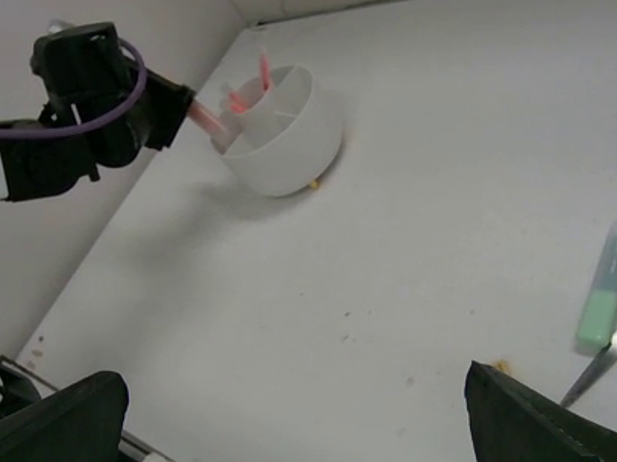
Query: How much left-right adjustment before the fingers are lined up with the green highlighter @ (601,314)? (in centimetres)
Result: 22.4 cm to the right, more or less.
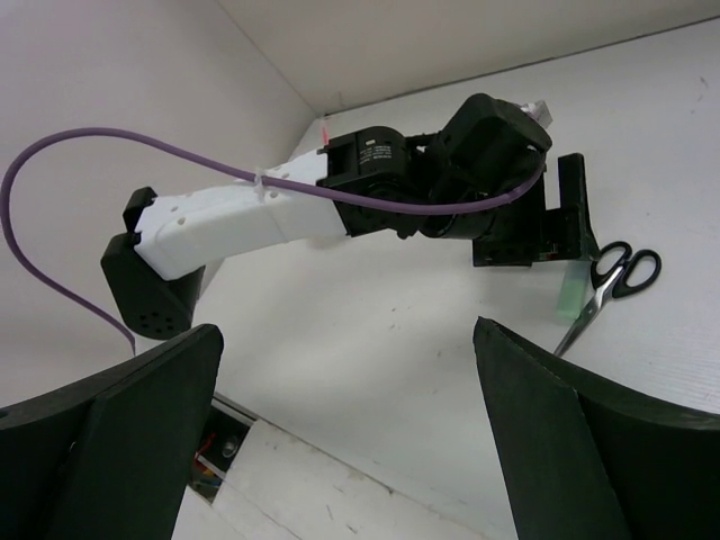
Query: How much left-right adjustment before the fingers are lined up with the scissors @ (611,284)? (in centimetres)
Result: 26.3 cm to the right, more or less.
